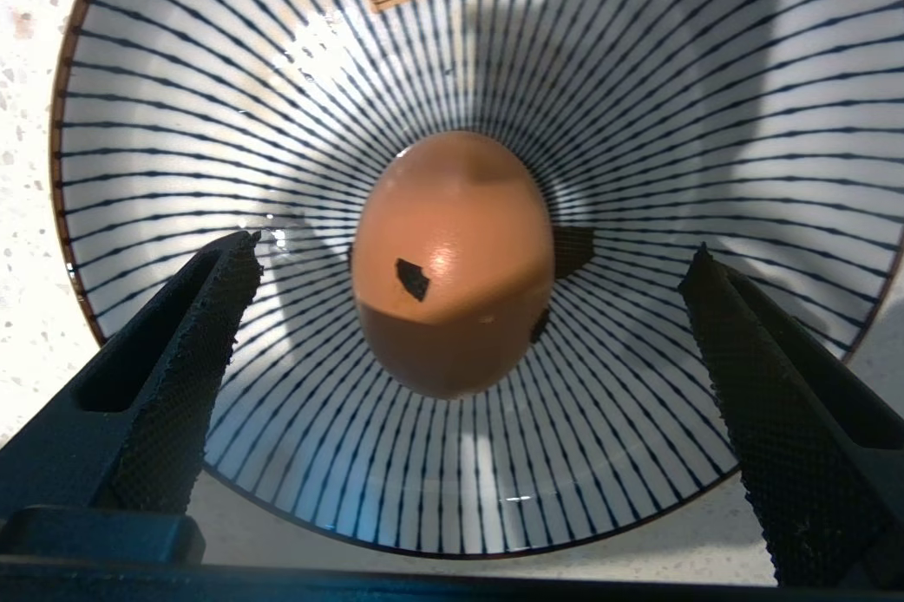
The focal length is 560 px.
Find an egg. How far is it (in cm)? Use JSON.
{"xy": [452, 258], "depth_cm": 10.2}
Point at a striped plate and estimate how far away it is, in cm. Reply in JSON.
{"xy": [703, 101], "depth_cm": 12.6}
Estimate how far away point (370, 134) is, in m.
0.14
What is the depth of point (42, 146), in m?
0.14
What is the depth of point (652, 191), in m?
0.14
